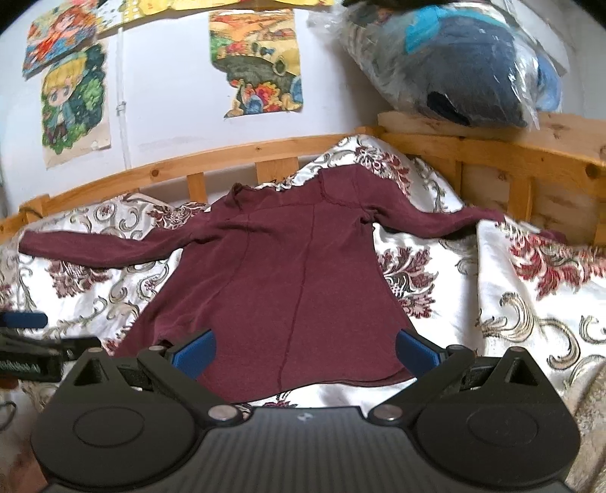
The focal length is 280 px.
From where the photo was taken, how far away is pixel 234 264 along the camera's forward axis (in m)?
0.450

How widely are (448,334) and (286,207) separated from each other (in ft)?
1.312

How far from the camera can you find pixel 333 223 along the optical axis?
506 mm

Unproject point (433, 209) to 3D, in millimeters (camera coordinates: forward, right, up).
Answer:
(516, 255, 107)

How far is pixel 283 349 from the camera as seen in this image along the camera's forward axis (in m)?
0.288

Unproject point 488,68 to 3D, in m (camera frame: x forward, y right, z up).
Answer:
(0.290, 0.285, 0.306)

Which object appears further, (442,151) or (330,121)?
(330,121)

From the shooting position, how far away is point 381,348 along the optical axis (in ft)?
0.857

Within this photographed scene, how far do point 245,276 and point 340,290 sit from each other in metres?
0.150

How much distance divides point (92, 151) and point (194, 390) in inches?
34.56

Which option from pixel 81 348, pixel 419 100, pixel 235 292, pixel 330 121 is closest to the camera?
pixel 81 348

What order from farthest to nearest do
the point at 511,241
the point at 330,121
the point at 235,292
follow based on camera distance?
the point at 330,121 → the point at 235,292 → the point at 511,241

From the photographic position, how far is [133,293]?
0.414m

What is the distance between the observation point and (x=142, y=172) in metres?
0.627

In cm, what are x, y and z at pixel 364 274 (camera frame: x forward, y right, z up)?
(39.5, 8.2, -1.5)

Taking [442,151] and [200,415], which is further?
[442,151]

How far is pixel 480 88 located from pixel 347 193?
335 millimetres

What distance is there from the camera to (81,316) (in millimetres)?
349

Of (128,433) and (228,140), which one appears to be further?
(228,140)

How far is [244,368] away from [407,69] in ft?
2.025

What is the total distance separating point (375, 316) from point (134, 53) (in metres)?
0.911

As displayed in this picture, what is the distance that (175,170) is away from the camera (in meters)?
0.655

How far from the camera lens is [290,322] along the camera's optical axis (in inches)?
13.00
